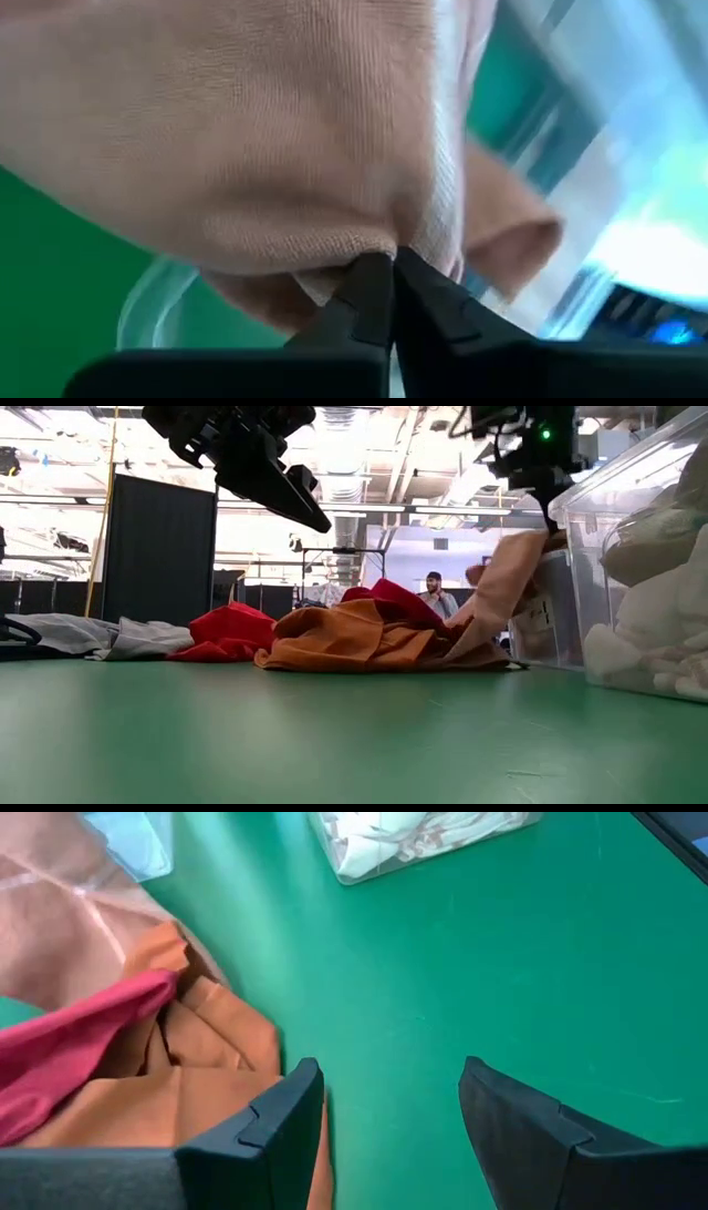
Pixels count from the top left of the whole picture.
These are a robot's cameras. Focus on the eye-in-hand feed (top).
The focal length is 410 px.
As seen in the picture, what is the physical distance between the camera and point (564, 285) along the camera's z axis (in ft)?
1.423

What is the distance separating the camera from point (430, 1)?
11.4 cm

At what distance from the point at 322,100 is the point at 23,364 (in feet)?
0.714

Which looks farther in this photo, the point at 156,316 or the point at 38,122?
the point at 156,316

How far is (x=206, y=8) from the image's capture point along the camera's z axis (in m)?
0.123

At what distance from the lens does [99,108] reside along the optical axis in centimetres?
13.0

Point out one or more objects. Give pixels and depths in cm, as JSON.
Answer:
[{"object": "pink towel", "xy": [230, 126], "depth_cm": 12.2}]

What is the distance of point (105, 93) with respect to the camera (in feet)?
0.427

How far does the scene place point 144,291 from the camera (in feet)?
0.768

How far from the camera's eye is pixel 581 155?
0.405 metres

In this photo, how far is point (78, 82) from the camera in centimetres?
13.1

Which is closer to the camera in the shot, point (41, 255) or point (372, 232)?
point (372, 232)

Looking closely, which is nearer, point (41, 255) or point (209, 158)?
point (209, 158)

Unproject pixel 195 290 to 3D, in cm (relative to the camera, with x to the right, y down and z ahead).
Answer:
(-9.7, 5.6, 25.0)

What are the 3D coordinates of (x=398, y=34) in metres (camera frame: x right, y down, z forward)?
(0.012, -0.046, 0.115)

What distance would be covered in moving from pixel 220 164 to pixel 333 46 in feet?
0.154

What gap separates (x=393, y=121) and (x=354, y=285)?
0.168 feet

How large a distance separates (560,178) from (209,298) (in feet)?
1.084
